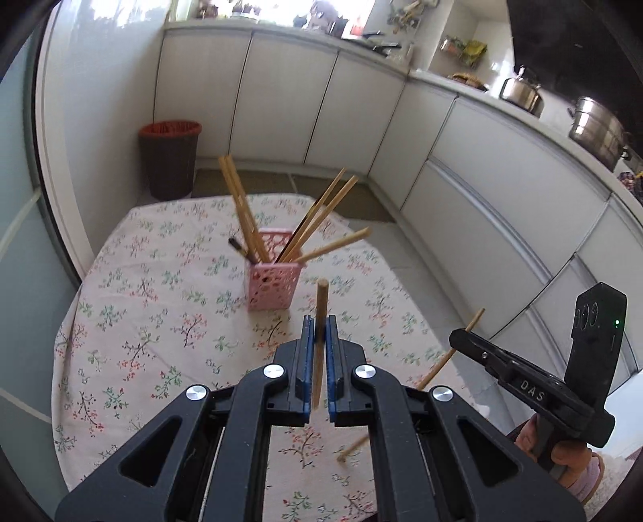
Measure how far the spot at (479,187) and the brown bin seen at (170,158) are from each other. A rough figure will do. Write numbers in words.

One hundred fourteen centimetres

the brown bin seen at (170,158) or the pink perforated holder seen at (272,285) nearer to camera

The pink perforated holder

Between the spot at (379,406) and the table seen at (132,321), which is further from where the shot was taken?

The table seen at (132,321)

Who's farther from the camera here, the spot at (120,226) or the spot at (203,391)?

The spot at (120,226)

Compared with the spot at (455,199), is the spot at (387,117) farther from the camera? Reply YES or NO.

YES

